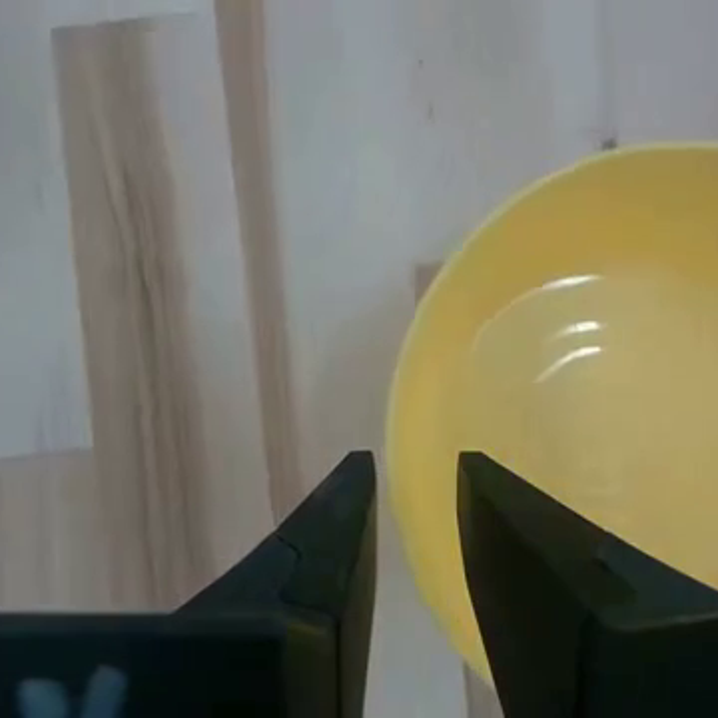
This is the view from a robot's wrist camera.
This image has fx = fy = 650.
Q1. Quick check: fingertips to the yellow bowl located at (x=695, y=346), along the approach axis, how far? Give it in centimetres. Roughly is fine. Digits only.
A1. 6

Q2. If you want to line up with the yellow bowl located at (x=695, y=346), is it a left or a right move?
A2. right

